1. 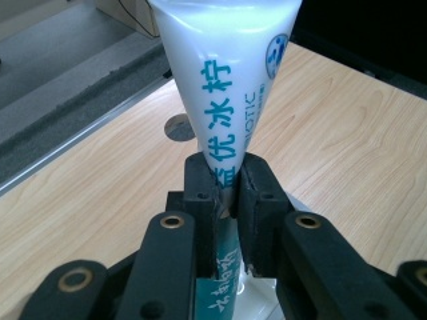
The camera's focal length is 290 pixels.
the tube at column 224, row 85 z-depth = 73 millimetres
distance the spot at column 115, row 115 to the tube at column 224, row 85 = 1225 millimetres
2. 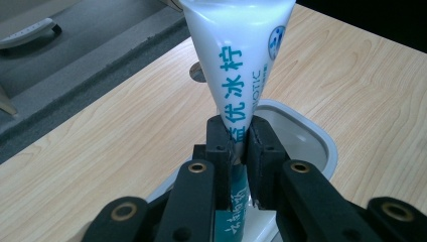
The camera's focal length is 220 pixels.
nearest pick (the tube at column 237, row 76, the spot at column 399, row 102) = the tube at column 237, row 76
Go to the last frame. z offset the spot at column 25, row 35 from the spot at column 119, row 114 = 1006 millimetres
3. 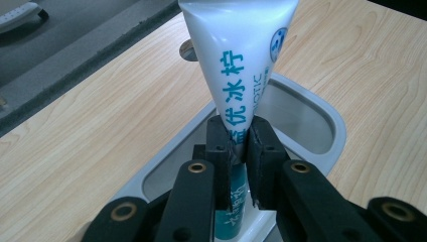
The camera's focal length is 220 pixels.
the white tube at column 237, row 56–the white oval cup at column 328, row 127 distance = 89 millimetres
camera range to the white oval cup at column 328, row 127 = 131 millimetres
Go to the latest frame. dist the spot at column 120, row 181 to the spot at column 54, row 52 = 1388 millimetres
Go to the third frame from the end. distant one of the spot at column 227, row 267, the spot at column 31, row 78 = the spot at column 31, row 78
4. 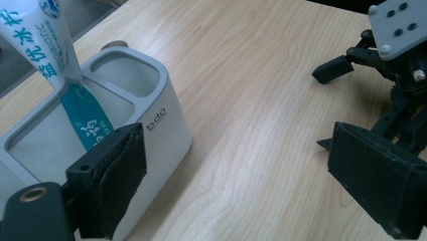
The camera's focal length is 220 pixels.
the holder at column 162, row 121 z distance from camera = 172 millimetres
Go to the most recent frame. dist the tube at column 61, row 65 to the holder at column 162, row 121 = 74 millimetres
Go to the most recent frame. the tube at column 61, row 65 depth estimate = 137 millimetres
